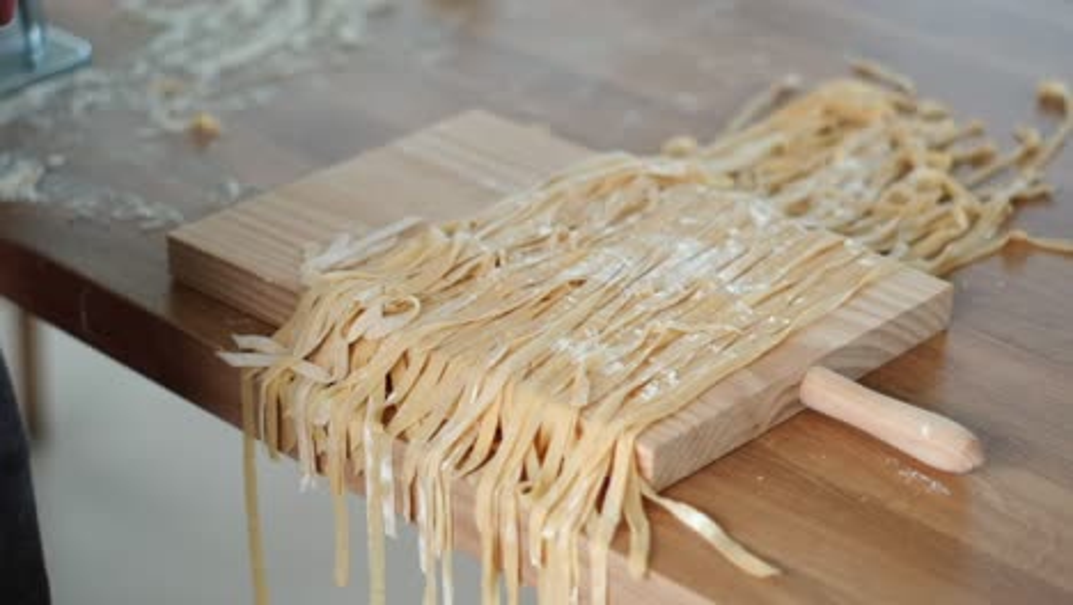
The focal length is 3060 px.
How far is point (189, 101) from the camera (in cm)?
174.1
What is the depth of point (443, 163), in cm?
158.7
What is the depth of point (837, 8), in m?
1.91
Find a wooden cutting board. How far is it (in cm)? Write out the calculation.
Position in the image: (478, 182)
Endpoints: (168, 237), (911, 347)
Size in pixels = sqrt((911 - 168)^2 + (347 - 237)^2) = 751 px
Actual size ≈ 37.0 cm
Distance = focal length * actual size / size in pixels = 3060 * 37.0 / 751 = 150.8 cm
